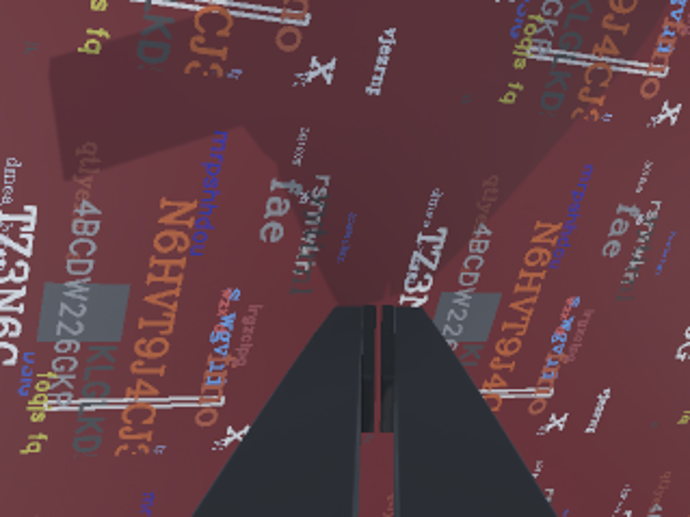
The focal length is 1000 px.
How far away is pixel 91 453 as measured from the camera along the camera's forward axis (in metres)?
0.18

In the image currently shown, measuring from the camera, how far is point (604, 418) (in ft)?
0.74

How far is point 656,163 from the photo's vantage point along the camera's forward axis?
0.19 meters

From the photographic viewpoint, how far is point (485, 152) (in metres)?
0.18

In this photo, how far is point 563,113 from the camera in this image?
0.18m

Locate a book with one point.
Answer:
(351, 85)

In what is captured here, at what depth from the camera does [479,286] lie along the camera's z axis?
19.4cm
